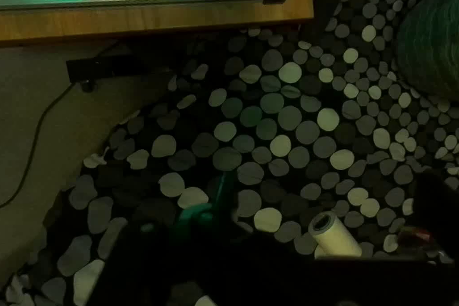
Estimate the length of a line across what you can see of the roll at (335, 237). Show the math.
Actual size ≈ 6.3 cm
Opposite edges: (321, 248), (347, 229)
Apparent size = √((347 - 321)² + (248 - 229)²) = 32 px
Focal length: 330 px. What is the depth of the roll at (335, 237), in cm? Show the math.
Distance from the camera = focal length · actual size / apparent size = 330 · 6.3 / 32 = 65.0 cm
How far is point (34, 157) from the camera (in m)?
1.246
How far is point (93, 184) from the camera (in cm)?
59.0
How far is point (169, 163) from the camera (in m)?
0.596
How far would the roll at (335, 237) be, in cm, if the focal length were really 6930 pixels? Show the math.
Distance from the camera = focal length · actual size / apparent size = 6930 · 6.3 / 32 = 1364.3 cm
